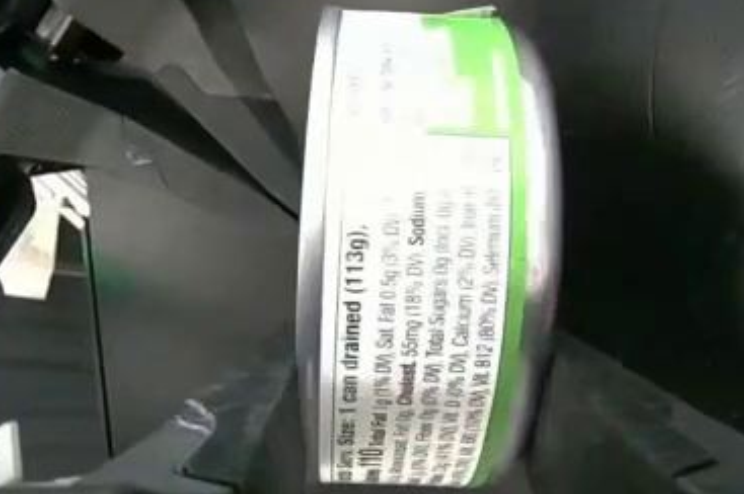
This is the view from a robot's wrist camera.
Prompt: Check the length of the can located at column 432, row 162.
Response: Roughly 7.2 cm.

